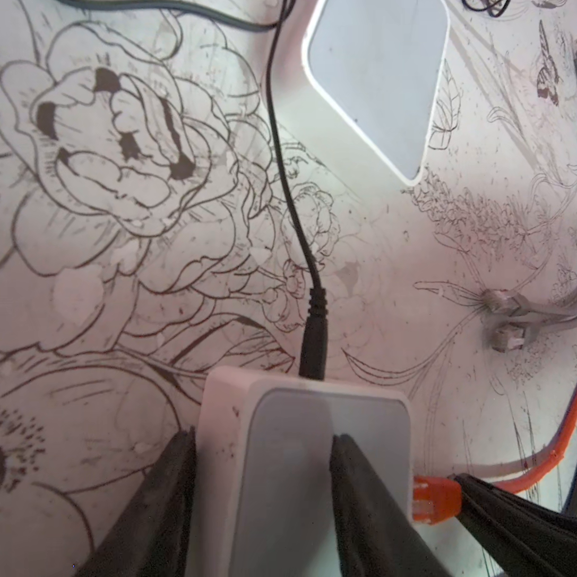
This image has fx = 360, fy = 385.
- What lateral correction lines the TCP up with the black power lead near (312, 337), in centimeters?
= 1.7 to the right
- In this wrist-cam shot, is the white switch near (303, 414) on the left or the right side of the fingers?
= right
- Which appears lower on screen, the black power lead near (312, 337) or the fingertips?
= the fingertips
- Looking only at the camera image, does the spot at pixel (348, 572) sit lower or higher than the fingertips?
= lower
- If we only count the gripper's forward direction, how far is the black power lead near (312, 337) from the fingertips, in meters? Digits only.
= 0.029
